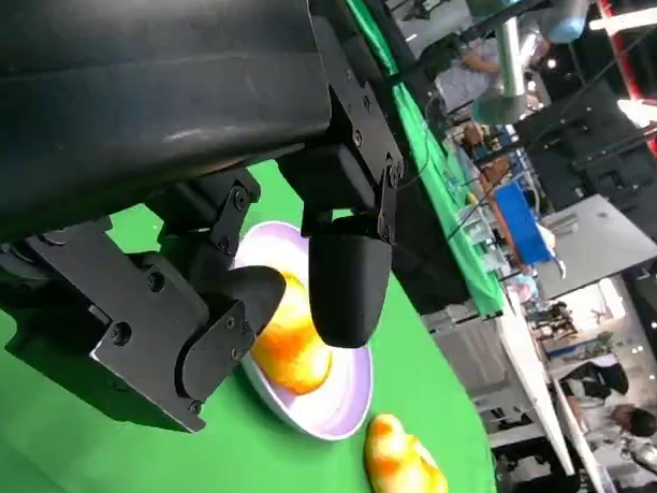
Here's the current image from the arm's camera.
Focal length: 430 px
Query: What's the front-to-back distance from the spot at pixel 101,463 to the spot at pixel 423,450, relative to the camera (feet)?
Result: 0.8 feet.
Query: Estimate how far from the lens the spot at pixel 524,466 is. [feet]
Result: 9.8 feet.
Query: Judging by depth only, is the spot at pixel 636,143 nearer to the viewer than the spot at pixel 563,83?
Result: Yes.
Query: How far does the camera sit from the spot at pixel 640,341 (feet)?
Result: 13.7 feet.
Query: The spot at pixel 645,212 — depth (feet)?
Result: 6.8 feet.
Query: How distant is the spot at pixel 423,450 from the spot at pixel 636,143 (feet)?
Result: 7.6 feet.
